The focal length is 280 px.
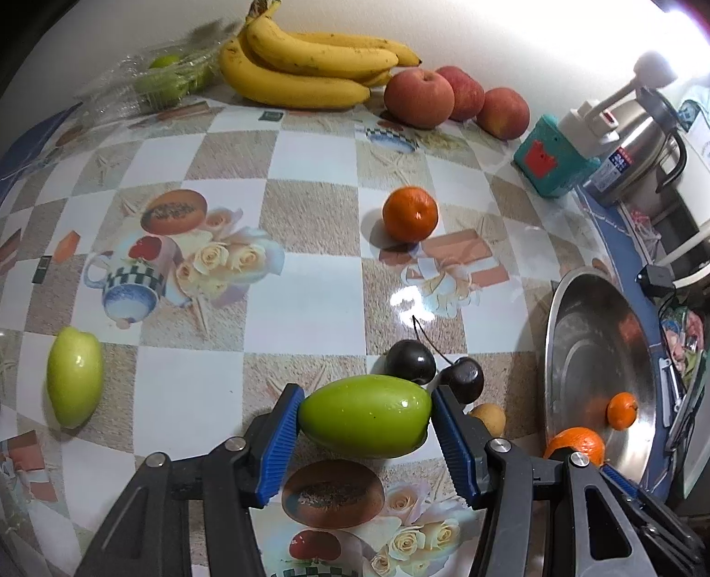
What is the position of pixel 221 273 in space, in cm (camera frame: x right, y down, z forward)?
(-7.8, -1.0, 15.3)

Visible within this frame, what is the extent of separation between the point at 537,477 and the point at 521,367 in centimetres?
13.1

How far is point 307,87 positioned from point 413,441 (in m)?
0.290

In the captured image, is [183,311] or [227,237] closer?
[183,311]

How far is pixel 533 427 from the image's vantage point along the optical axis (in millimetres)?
154

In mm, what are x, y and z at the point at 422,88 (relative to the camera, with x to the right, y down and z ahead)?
(64, -200, 224)

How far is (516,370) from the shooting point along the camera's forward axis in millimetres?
170

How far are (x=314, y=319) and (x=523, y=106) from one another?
0.383 meters

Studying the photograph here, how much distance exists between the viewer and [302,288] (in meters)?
0.161

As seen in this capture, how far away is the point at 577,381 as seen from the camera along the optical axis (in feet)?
0.589

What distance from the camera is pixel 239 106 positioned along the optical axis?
0.229m

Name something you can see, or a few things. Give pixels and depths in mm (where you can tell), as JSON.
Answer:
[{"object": "green mango", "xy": [364, 417], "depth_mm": 98}, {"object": "loose orange", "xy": [409, 214], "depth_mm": 169}, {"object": "steel kettle", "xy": [637, 147]}, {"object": "power strip", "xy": [587, 130]}]

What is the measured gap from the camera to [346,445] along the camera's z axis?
0.319 feet

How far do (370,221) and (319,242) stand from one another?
40 millimetres

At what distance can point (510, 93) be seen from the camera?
0.273 m

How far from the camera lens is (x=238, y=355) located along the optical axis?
138 mm

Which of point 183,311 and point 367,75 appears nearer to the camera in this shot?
point 183,311

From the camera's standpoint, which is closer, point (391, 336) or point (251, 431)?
point (251, 431)
